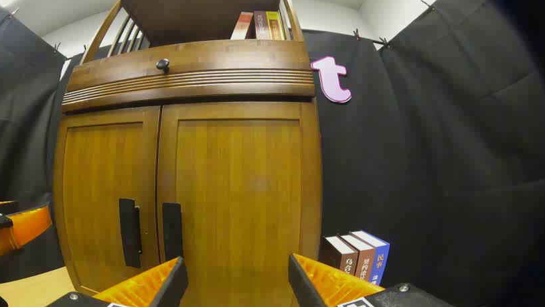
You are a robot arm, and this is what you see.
I want to know how far the brown wooden double-door cabinet at (188,180) is from the camera. Report lengths in millimetres.
The brown wooden double-door cabinet at (188,180) has a depth from the camera of 336 mm.
I want to know how far the small dark knob at (163,65) is from the camera. Report lengths in millimetres.
The small dark knob at (163,65) has a depth from the camera of 344 mm.
I want to know how far the spot at pixel (153,237) is from the camera. Report lengths in millimetres.
The spot at pixel (153,237) has a depth from the camera of 316 mm.
I want to know how far the spot at pixel (311,133) is from the camera. Report lengths in millimetres.
The spot at pixel (311,133) has a depth from the camera of 359 mm.
I want to know how far the spot at pixel (383,222) is from the camera. Report lengths in millimetres.
The spot at pixel (383,222) has a depth from the camera of 881 mm.
I want to know how far the spot at pixel (230,80) is from the camera. Report lengths in millimetres.
The spot at pixel (230,80) has a depth from the camera of 365 mm.
Please report the distance between the lens and the spot at pixel (296,148). Report lengths in millimetres.
From where the picture was taken, the spot at pixel (296,148) is about 357 mm away.
